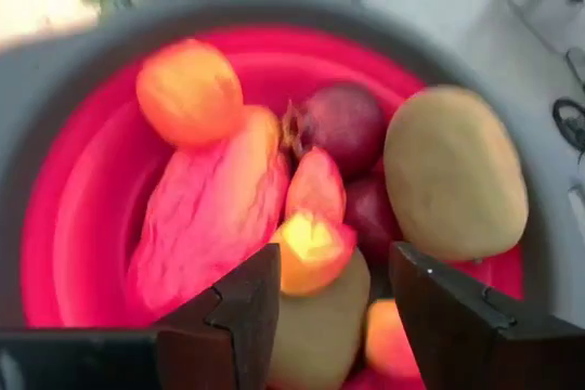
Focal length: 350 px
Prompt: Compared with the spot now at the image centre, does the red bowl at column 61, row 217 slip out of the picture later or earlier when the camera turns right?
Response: Earlier

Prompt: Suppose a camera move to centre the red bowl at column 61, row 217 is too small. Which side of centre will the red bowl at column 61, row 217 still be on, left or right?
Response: Left

